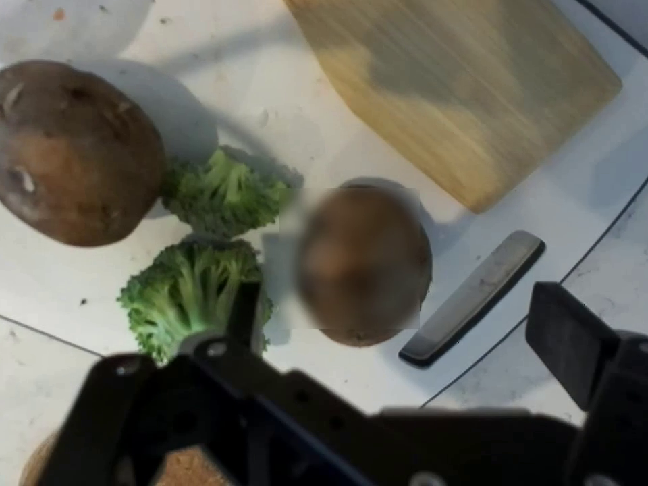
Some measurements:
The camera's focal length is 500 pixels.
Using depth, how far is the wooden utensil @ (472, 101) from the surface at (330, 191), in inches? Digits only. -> 2.2
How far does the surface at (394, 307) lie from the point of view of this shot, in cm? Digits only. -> 16.5
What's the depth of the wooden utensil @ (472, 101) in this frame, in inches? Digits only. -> 6.3
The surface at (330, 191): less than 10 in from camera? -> Yes
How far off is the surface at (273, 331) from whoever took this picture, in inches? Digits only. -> 8.5
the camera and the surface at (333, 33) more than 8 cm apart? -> Yes
